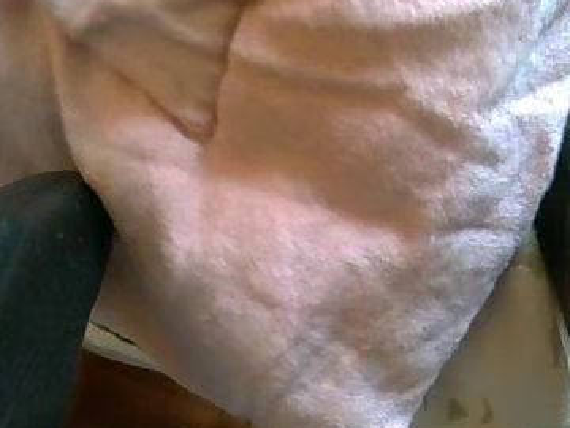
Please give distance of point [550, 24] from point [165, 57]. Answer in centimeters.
roughly 4.8 centimetres
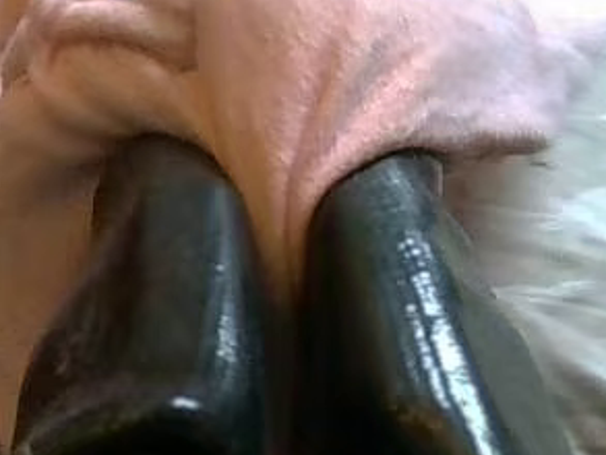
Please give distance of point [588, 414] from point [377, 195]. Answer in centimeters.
roughly 40.7 centimetres
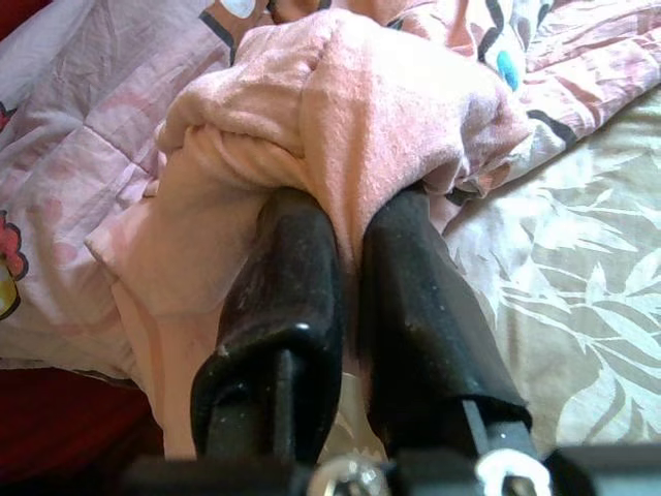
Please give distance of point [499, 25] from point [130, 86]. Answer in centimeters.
roughly 27.2 centimetres
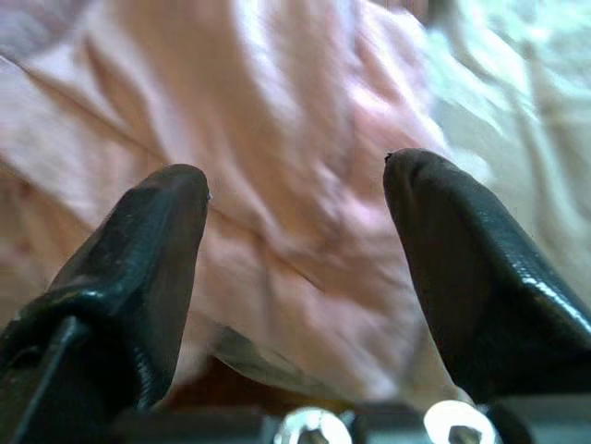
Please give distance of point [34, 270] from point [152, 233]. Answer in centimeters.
roughly 20.4 centimetres
